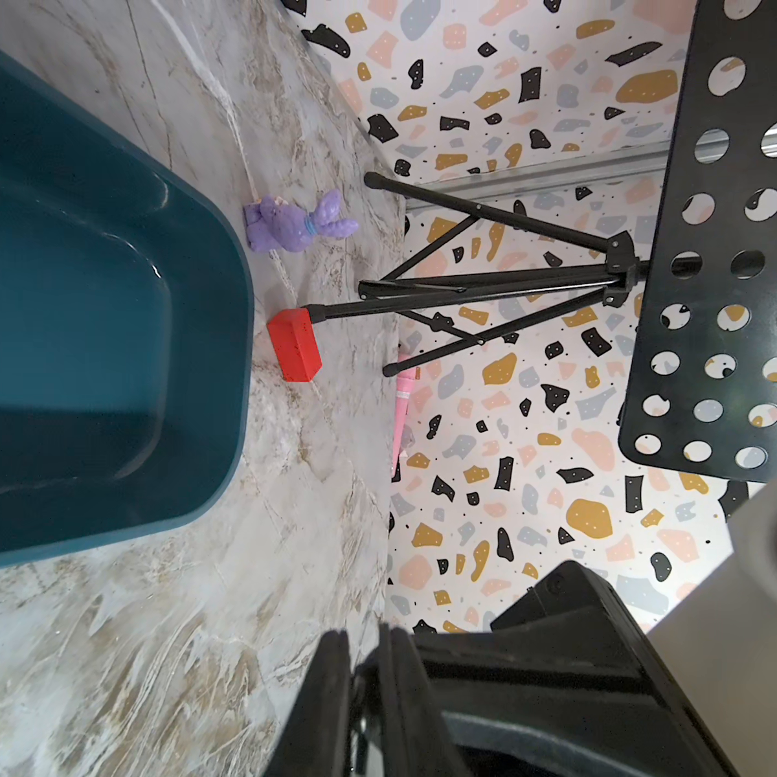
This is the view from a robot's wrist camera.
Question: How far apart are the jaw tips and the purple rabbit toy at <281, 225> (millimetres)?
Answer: 306 mm

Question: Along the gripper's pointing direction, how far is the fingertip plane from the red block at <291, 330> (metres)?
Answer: 0.302 m

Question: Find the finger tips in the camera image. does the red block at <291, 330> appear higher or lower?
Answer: Higher

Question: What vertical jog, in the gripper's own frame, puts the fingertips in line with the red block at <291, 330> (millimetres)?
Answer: Down 29 mm

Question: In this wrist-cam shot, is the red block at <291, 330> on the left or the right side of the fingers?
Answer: Left

